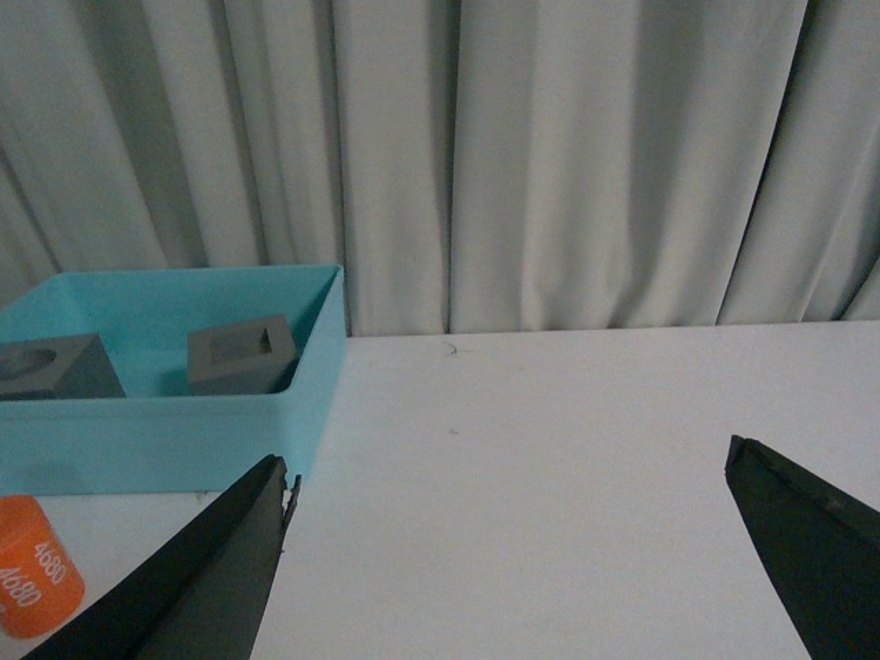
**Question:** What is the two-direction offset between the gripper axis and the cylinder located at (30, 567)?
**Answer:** left by 10.0 inches, down by 8.3 inches

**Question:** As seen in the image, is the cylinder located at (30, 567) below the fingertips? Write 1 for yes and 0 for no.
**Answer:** 1

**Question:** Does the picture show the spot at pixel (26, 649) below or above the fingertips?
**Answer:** below

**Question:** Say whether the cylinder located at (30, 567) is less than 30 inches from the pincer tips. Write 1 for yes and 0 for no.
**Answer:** 1

